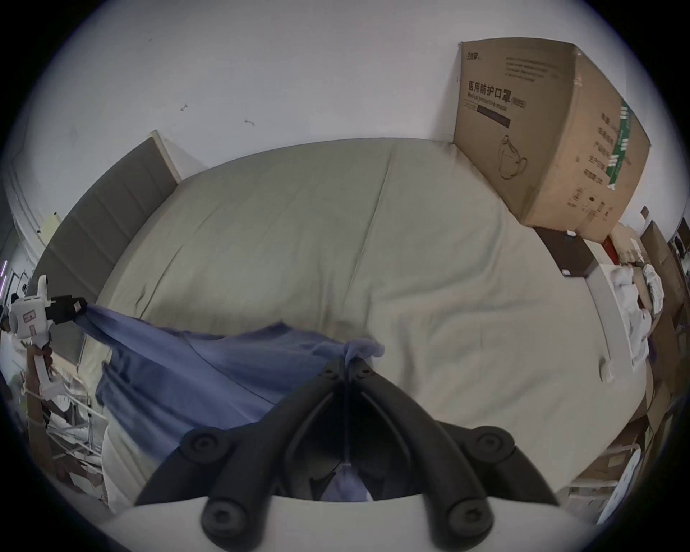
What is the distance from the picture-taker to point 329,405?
0.231 feet

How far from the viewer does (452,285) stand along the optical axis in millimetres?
303

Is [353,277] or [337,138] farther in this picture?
[337,138]

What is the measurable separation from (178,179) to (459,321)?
57.01 inches

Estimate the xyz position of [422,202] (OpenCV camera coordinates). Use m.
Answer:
(0.182, -0.173, 0.436)

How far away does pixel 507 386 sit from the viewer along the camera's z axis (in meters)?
0.200

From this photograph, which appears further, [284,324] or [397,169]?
[397,169]

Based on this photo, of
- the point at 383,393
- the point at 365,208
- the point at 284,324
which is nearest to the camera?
the point at 383,393

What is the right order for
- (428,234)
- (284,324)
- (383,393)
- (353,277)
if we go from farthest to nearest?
1. (428,234)
2. (353,277)
3. (284,324)
4. (383,393)

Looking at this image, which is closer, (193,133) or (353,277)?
(353,277)

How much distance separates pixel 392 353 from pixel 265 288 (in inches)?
9.14

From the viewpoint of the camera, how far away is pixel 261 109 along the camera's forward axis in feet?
2.109

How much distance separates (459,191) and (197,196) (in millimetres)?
907

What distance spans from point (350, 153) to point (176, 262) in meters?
0.651

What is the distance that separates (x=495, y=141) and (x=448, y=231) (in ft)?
1.352

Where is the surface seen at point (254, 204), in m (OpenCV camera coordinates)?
(-0.249, -0.199, 0.508)

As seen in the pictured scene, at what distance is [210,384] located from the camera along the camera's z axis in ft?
0.673

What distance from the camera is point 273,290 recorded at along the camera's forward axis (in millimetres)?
334

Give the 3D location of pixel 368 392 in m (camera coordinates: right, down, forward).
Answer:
(0.009, 0.046, 0.071)

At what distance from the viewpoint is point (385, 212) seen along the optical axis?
42.2 cm

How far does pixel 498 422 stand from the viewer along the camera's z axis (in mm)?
174

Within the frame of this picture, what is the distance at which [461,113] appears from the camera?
1.847 ft

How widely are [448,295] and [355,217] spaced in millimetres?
243
